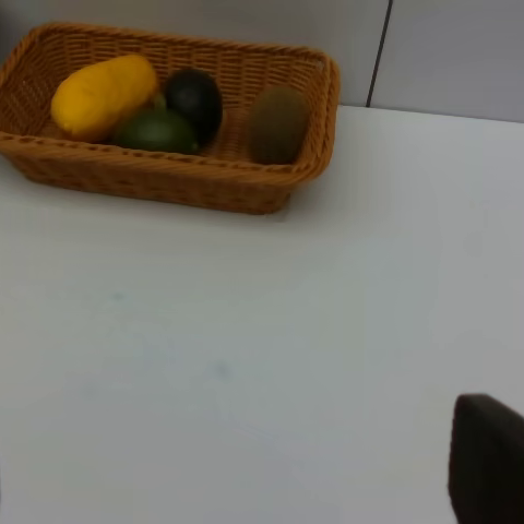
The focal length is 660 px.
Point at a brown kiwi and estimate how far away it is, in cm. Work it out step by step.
Position in the image: (280, 115)
Endpoints: (249, 124), (307, 124)
Size in pixels = 307 - 249 = 58 px
Real size ~ 5.0 cm
Depth = focal length * real size / size in pixels = 660 * 5.0 / 58 = 56.9 cm
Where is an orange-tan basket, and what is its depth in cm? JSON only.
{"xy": [10, 120], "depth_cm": 58.1}
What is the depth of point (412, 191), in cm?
57.7
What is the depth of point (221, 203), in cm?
54.7
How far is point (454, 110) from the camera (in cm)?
66.6
